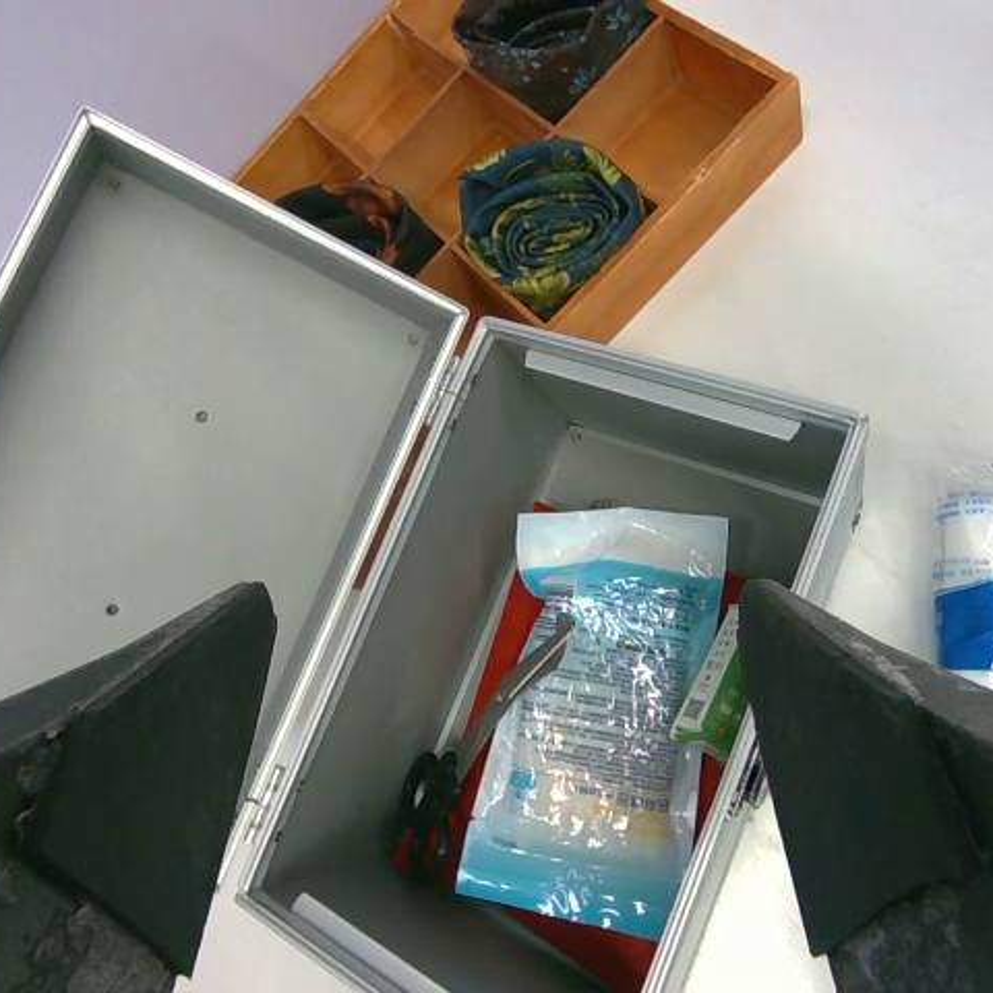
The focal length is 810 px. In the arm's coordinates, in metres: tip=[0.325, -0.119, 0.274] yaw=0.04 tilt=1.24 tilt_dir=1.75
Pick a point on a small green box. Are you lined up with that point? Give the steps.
Small green box: at (718, 685)
Going straight down, the gripper lands at: (694, 690)
Offset right in the picture ≈ 0.010 m
Offset up in the picture ≈ 0.001 m
Picture right, in the arm's axes = (cos(yaw), sin(yaw)) = (cos(0.04), sin(0.04)) = (0.999, 0.040)
Picture up, in the arm's axes = (-sin(yaw), cos(yaw)) = (-0.040, 0.999)
Move = offset right · picture right + offset up · picture up = 0.010 · (0.999, 0.040) + 0.001 · (-0.040, 0.999) = (0.010, 0.001) m
Goal = tip + move = (0.325, -0.119) + (0.010, 0.001) = (0.335, -0.118) m
Distance to move = √(0.010² + 0.001²) = 0.010 m
Lined up (within 0.02 m)? 0.010 < 0.02, so yes
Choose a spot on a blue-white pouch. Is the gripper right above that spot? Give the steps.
Blue-white pouch: at (605, 733)
Going straight down, the gripper lands at: (694, 690)
Offset right in the picture ≈ -0.038 m
Offset up in the picture ≈ -0.017 m
Picture right, in the arm's axes = (cos(yaw), sin(yaw)) = (cos(0.04), sin(0.04)) = (0.999, 0.040)
Picture up, in the arm's axes = (-sin(yaw), cos(yaw)) = (-0.040, 0.999)
Move = offset right · picture right + offset up · picture up = -0.038 · (0.999, 0.040) + (-0.017) · (-0.040, 0.999) = (-0.037, -0.019) m
Goal = tip + move = (0.325, -0.119) + (-0.037, -0.019) = (0.288, -0.138) m
Distance to move = √((-0.037)² + (-0.019)²) = 0.042 m
Lined up (within 0.02 m)? 0.042 ≥ 0.02, so no
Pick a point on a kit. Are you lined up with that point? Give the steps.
Kit: at (667, 404)
Going straight down, the gripper lands at: (694, 690)
Offset right in the picture ≈ 0.007 m (measured parallel to the ground, though from here the point appears left of the landing spot)
Offset up in the picture ≈ 0.101 m
Picture right, in the arm's axes = (cos(yaw), sin(yaw)) = (cos(0.04), sin(0.04)) = (0.999, 0.040)
Picture up, in the arm's axes = (-sin(yaw), cos(yaw)) = (-0.040, 0.999)
Move = offset right · picture right + offset up · picture up = 0.007 · (0.999, 0.040) + 0.101 · (-0.040, 0.999) = (0.003, 0.101) m
Goal = tip + move = (0.325, -0.119) + (0.003, 0.101) = (0.328, -0.018) m
Distance to move = √(0.003² + 0.101²) = 0.101 m
Lined up (within 0.02 m)? 0.101 ≥ 0.02, so no
